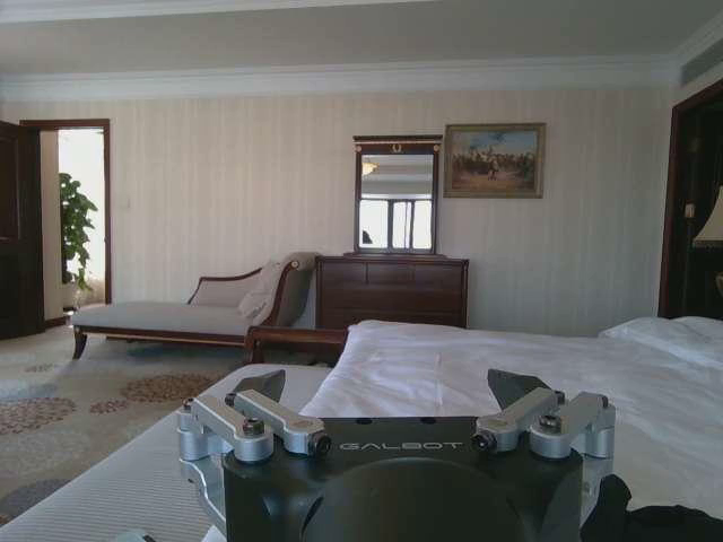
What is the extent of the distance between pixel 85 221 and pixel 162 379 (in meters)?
2.501

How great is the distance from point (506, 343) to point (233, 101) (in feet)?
11.126

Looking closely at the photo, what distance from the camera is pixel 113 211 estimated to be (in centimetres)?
410.9

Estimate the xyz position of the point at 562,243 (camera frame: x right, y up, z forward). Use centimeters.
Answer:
(162.2, 27.1, 360.7)

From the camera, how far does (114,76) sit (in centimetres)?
400.5

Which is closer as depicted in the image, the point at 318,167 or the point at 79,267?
the point at 318,167

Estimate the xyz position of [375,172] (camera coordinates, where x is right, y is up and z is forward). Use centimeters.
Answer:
(10.8, 87.6, 373.3)

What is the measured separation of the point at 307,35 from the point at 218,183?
1.486 meters

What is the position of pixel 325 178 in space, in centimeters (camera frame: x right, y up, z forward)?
(-31.7, 84.2, 383.6)

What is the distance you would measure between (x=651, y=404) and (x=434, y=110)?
318.5 cm

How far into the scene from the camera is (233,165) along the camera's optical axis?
12.907 ft

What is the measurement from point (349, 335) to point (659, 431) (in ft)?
3.734

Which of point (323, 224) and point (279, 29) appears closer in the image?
point (279, 29)

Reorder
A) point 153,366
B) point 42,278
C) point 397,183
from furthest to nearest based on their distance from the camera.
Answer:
point 42,278
point 397,183
point 153,366

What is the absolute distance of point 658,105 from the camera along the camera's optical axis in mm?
3438

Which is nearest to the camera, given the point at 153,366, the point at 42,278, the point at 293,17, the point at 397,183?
the point at 293,17

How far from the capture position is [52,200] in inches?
174.60

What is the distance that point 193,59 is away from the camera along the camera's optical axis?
363.4 centimetres

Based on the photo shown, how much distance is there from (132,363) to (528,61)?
390.2cm

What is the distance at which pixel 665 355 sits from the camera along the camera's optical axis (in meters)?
1.444

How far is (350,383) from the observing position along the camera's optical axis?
1.125m

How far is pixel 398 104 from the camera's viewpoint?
3.713m

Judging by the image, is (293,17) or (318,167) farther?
(318,167)
